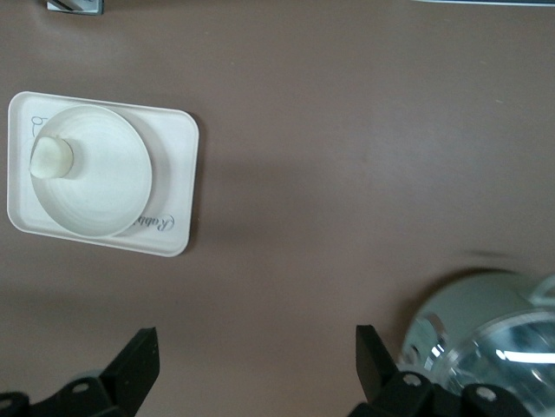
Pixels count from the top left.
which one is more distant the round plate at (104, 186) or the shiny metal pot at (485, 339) The round plate.
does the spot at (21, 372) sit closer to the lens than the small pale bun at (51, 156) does No.
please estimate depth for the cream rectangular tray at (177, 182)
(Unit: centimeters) Approx. 50.6 centimeters.
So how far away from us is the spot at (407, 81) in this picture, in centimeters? Approx. 45.1 centimeters.
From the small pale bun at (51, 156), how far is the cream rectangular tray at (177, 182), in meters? Approx. 0.184 meters.
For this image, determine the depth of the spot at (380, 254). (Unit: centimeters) Approx. 48.7 centimeters.
